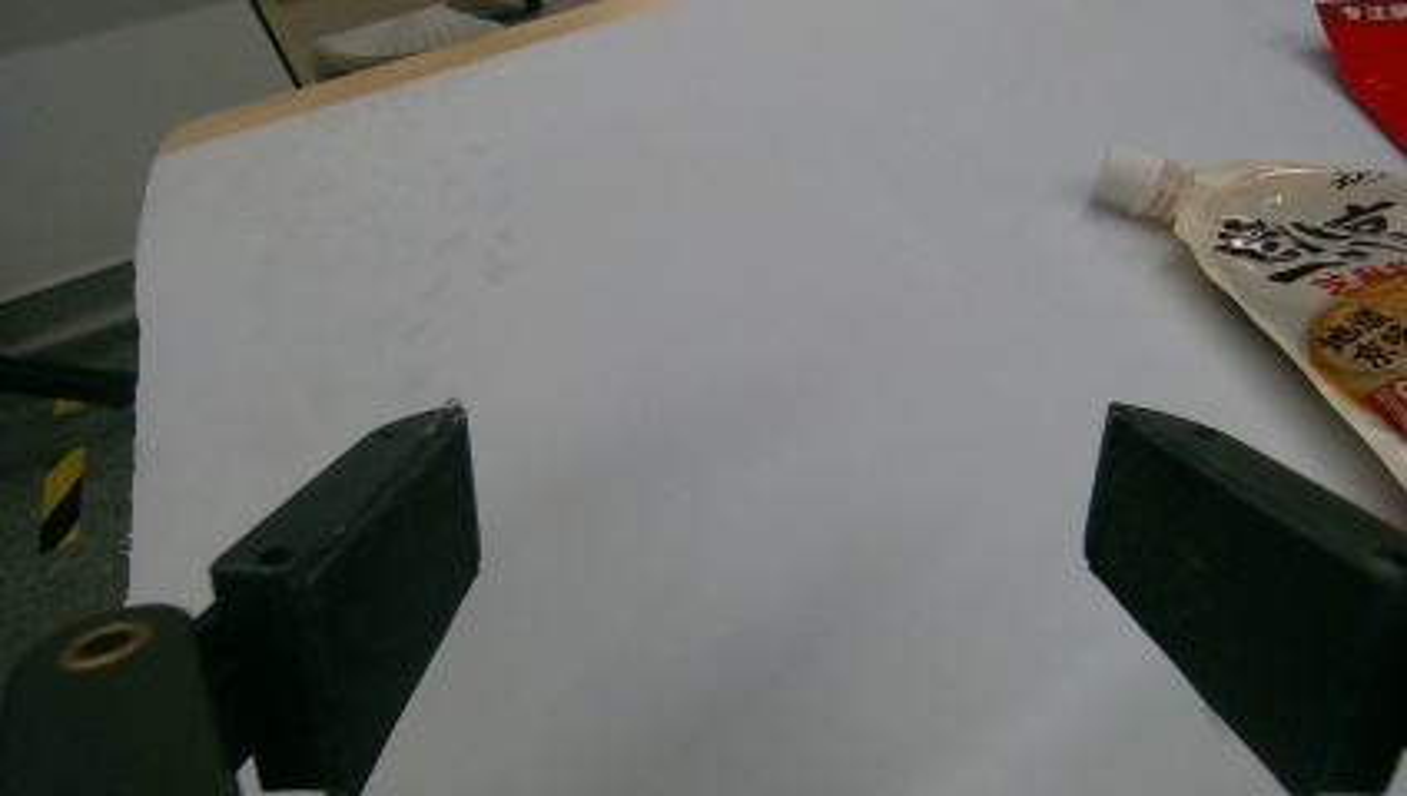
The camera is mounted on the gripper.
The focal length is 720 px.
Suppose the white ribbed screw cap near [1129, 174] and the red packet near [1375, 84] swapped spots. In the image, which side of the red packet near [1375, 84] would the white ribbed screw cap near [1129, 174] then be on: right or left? right
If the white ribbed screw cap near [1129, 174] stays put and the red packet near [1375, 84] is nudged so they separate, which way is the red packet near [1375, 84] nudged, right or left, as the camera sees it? right
